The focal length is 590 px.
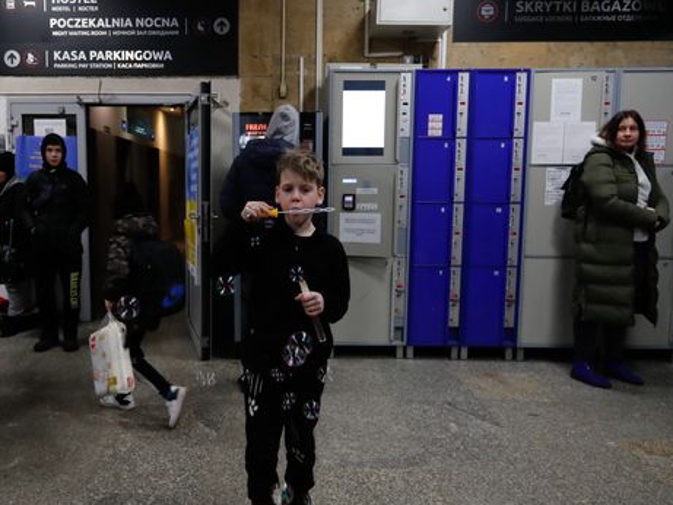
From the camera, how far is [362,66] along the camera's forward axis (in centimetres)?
435

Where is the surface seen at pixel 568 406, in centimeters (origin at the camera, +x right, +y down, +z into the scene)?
(135, 90, 350)

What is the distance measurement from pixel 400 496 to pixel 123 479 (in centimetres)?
116

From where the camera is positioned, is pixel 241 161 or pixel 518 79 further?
pixel 518 79

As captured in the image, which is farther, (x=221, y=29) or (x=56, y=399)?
(x=221, y=29)

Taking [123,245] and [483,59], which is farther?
[483,59]

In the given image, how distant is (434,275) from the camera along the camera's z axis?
4.44m

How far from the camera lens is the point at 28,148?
16.6ft

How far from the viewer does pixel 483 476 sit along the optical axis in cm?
256

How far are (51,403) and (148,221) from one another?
1.31m

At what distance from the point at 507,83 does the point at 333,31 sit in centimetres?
168

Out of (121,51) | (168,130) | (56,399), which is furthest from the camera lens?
(168,130)

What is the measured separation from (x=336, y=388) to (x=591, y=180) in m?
2.07

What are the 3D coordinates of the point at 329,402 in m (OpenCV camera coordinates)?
(-0.05, 0.88, 3.43)

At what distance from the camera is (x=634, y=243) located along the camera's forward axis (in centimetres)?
394

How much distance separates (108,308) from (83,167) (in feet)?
9.31

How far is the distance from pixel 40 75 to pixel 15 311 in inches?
83.1

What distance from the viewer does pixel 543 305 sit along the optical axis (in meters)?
4.45

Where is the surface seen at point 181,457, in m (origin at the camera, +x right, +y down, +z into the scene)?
(-0.71, 0.94, 2.61)

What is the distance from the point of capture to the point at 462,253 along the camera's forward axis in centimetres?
444

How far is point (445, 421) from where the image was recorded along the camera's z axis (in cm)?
319

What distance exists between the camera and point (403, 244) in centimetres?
442

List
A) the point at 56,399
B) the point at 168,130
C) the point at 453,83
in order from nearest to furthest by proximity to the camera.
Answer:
1. the point at 56,399
2. the point at 453,83
3. the point at 168,130
